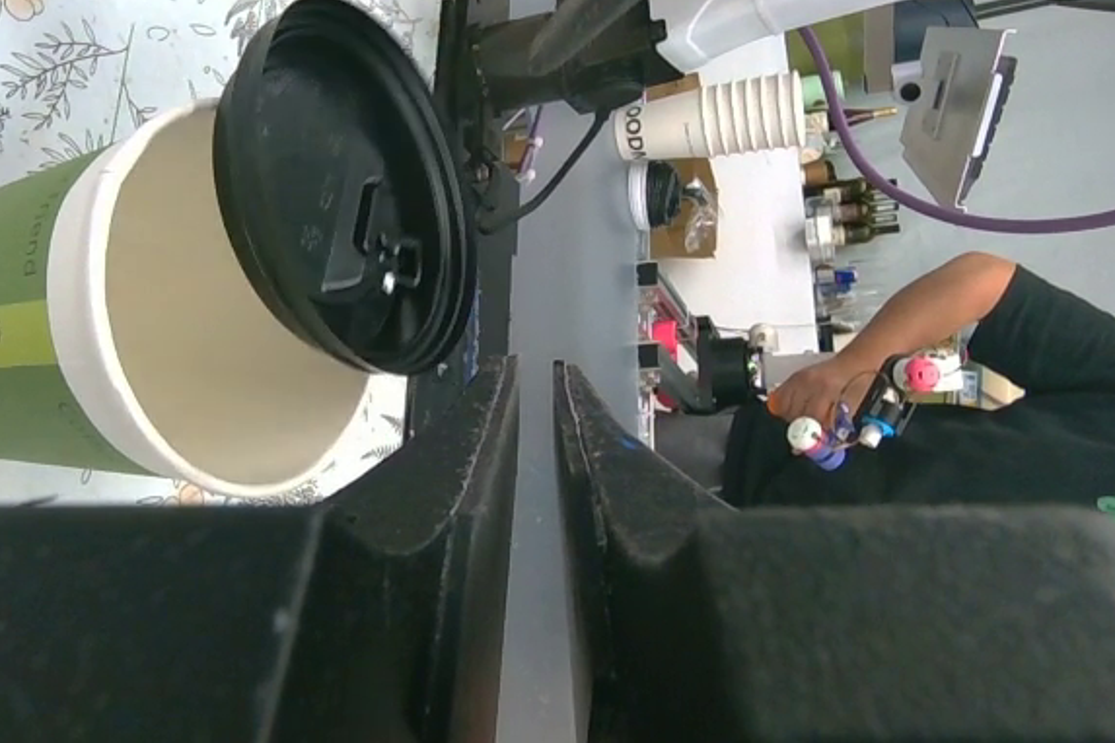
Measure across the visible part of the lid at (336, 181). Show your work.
Physical size ~ 9.2 cm
Opposite edges: (274, 21), (412, 375)
Size in pixels = sqrt((412 - 274)**2 + (375 - 21)**2) = 380 px
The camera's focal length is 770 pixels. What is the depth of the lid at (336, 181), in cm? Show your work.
Distance = focal length * physical size / size in pixels = 770 * 9.2 / 380 = 18.6 cm
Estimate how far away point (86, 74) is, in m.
0.258
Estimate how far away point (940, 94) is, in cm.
90.2
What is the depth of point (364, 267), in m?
0.200
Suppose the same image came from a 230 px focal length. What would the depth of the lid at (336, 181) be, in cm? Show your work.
Distance = focal length * physical size / size in pixels = 230 * 9.2 / 380 = 5.6 cm
